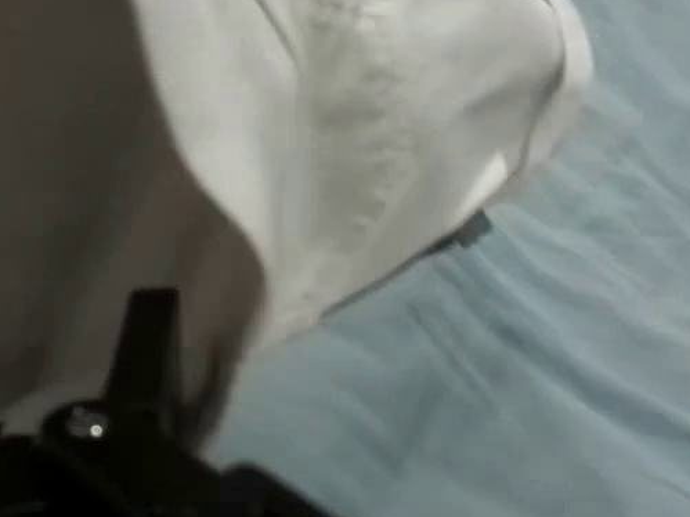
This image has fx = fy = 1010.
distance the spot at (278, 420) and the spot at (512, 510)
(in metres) 0.105
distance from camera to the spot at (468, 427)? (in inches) 15.4
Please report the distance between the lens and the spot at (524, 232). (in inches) 18.8
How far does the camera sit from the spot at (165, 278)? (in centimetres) 16.1
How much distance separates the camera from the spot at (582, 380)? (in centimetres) 44.9
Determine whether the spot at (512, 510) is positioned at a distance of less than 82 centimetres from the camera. Yes
